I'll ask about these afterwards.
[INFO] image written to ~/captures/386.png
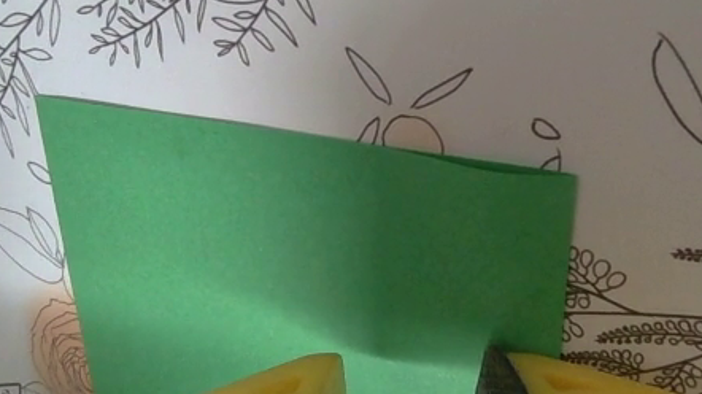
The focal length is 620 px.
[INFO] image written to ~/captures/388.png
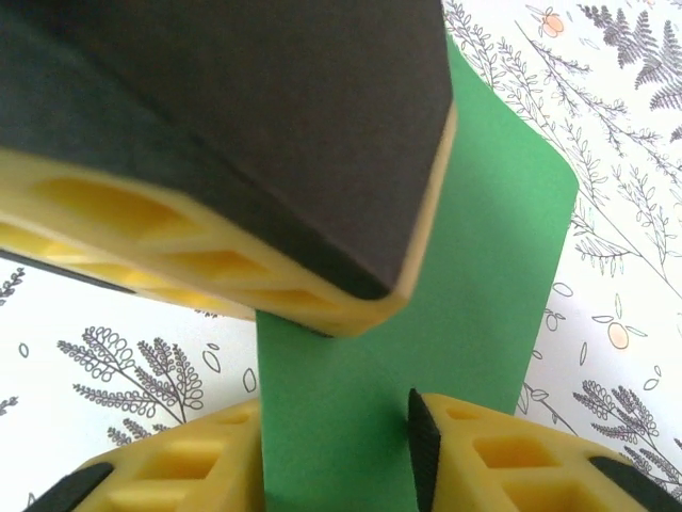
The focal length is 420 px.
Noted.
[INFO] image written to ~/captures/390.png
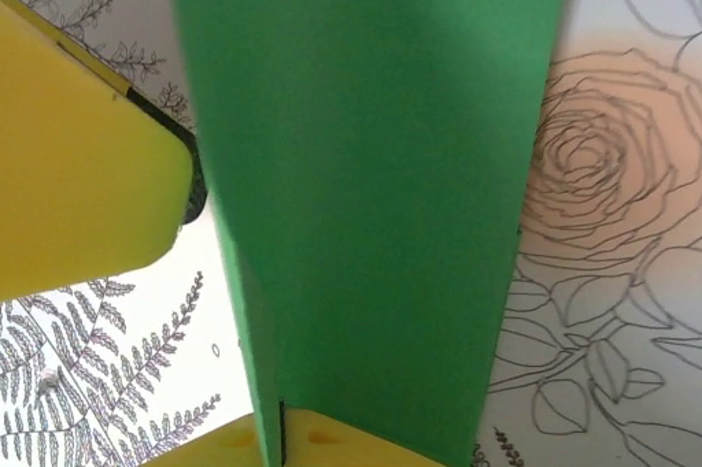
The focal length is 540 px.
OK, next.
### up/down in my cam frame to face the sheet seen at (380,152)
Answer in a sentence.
It has to go up to point at the sheet seen at (380,152).

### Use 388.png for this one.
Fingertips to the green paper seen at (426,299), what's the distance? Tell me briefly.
About 0.037m straight-line.

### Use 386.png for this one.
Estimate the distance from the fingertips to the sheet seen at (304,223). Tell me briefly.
Approximately 0.030m.

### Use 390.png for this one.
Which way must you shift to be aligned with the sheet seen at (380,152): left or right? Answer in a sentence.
That's right.

